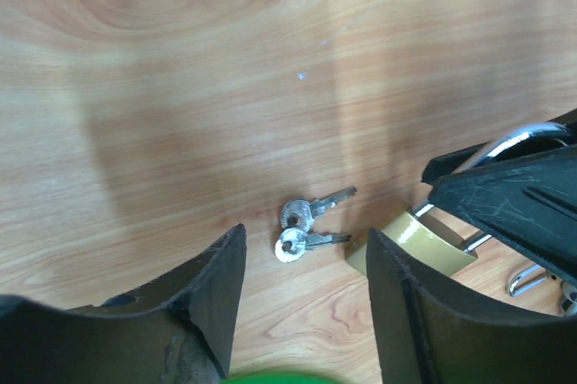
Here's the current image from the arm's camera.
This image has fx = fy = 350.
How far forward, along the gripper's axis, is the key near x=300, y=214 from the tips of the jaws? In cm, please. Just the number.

2.0

